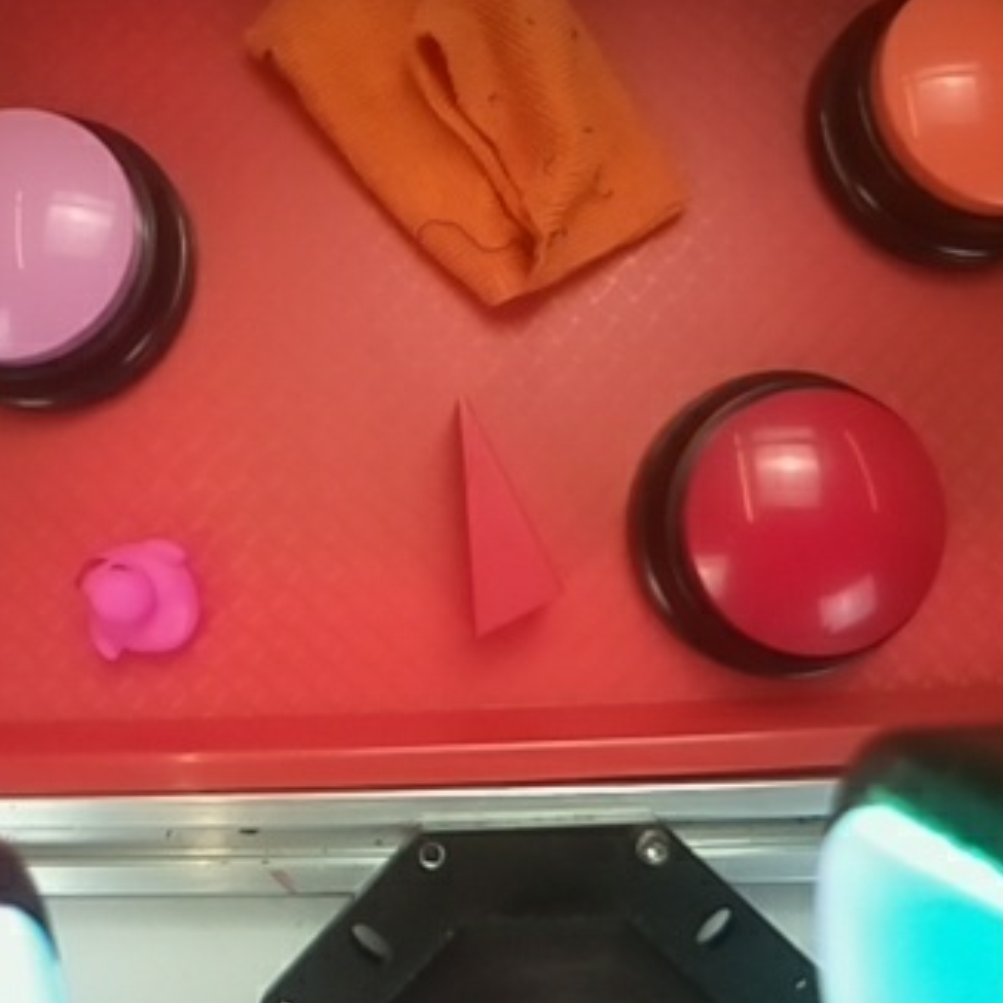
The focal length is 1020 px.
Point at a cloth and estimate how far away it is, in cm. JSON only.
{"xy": [452, 69], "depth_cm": 27.9}
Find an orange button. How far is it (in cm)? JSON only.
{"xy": [992, 81], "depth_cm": 26.8}
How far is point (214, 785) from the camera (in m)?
0.281
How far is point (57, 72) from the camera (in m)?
0.299
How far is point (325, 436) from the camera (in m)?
0.293
